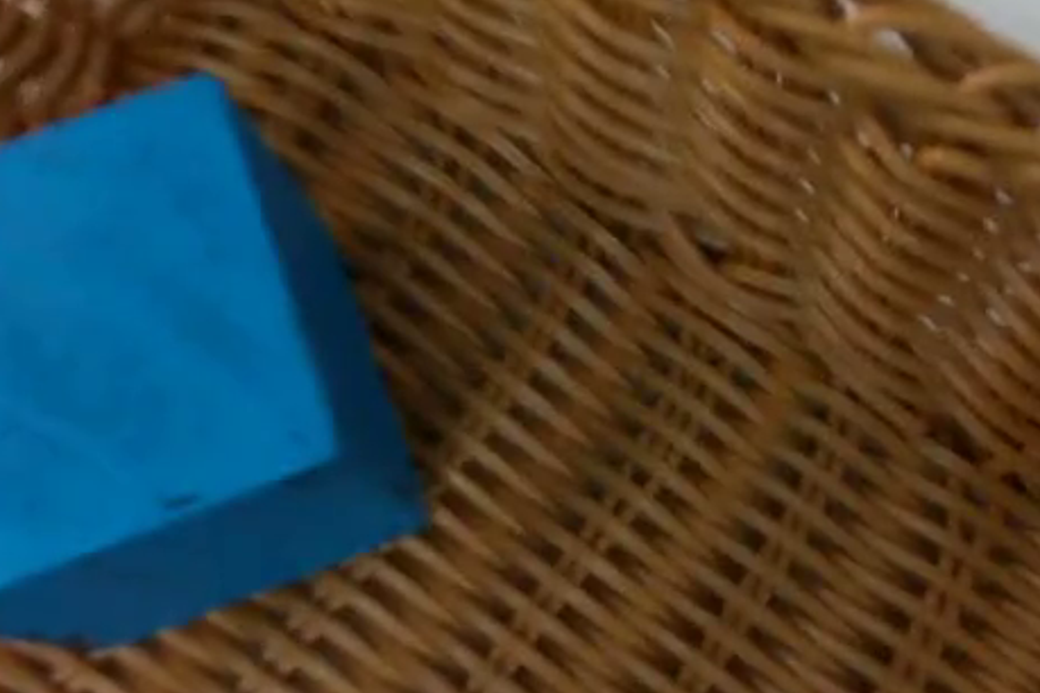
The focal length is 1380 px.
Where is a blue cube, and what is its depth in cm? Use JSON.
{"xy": [168, 433], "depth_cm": 14.4}
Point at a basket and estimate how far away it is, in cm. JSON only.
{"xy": [868, 397], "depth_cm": 19.6}
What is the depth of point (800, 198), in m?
0.178
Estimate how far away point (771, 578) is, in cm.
19.2
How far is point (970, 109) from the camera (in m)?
0.155
